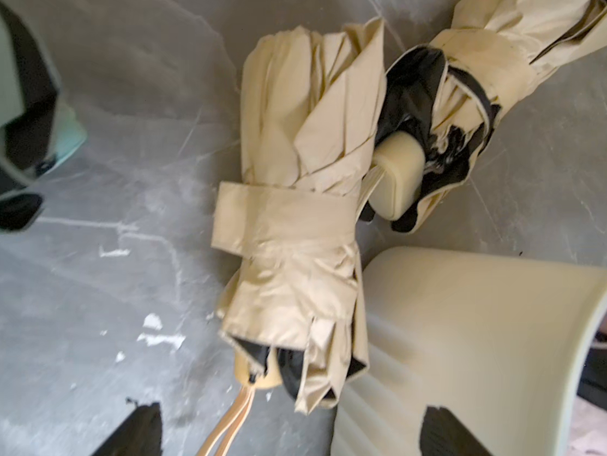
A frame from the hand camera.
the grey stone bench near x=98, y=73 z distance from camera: 163 mm
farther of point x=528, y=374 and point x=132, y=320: point x=132, y=320
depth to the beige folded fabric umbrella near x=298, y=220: 163 mm
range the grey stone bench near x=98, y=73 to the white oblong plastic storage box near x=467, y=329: 203 mm
